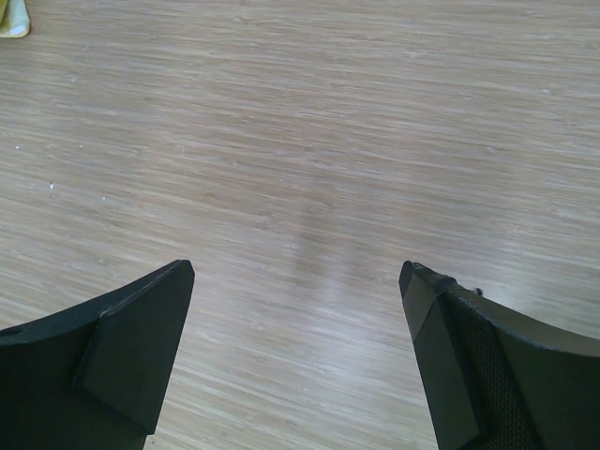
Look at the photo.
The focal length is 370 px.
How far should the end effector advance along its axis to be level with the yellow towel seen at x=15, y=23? 32.8 cm
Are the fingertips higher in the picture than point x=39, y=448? yes
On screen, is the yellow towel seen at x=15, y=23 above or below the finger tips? above
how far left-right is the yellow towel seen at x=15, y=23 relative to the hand left: 30.2 cm
